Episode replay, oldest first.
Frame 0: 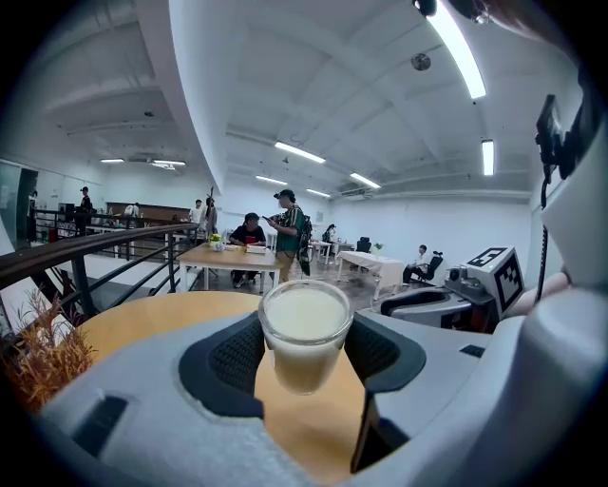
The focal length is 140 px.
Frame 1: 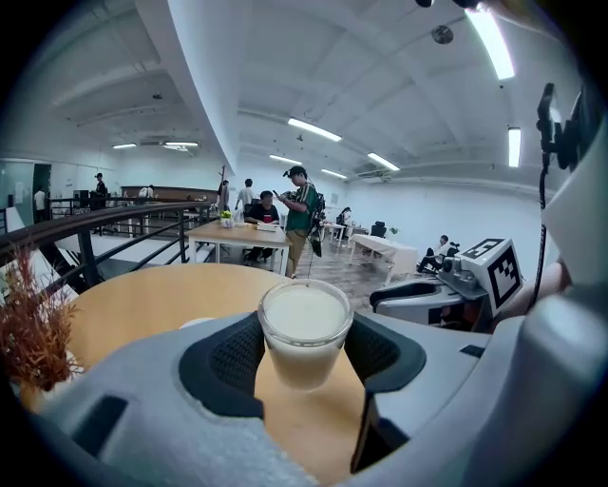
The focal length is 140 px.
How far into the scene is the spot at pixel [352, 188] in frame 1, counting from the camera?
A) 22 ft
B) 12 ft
A
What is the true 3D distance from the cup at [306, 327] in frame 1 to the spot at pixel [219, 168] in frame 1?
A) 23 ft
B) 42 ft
A
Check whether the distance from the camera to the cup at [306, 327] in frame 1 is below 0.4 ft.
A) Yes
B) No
A
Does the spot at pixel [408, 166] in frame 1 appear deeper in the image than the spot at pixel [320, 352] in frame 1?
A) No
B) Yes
B
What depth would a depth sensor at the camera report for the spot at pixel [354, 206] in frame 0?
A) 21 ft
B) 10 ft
A
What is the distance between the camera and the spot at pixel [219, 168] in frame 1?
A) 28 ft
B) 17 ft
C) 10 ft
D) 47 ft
B
